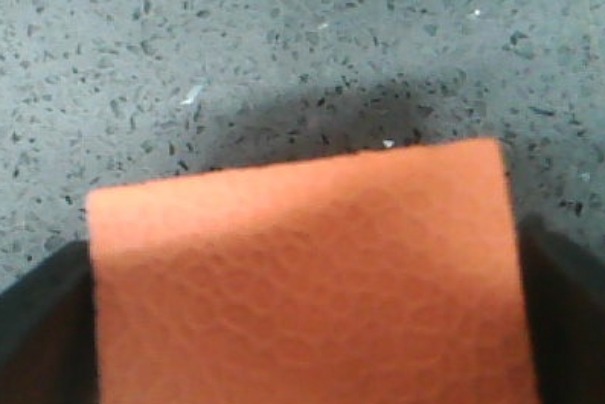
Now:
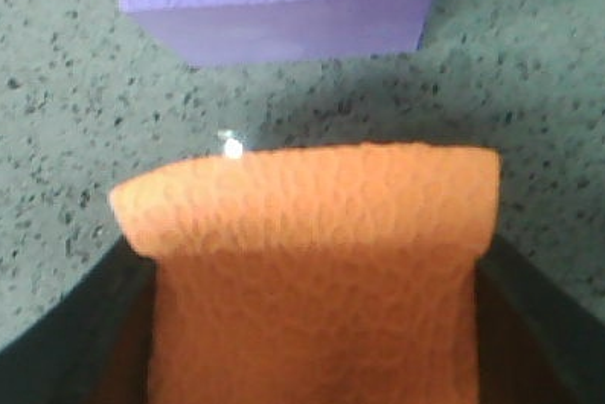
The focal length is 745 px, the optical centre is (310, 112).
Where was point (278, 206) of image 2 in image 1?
moved
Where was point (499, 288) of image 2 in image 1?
on the gripper
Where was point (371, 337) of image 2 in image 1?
moved
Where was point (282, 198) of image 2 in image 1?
moved
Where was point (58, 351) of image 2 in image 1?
on the gripper
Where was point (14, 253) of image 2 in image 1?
out of view
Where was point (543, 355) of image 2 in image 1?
on the gripper
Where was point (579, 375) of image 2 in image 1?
on the gripper
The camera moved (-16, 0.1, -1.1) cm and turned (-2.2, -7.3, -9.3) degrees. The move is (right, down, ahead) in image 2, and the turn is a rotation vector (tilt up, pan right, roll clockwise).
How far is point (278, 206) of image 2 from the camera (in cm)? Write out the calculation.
In image 1: it moved, so can't triangulate
Depth by eye ≈ 10.5 cm
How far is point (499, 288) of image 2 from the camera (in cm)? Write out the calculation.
In image 1: it moves with the camera, so can't triangulate
Depth by eye ≈ 9.6 cm
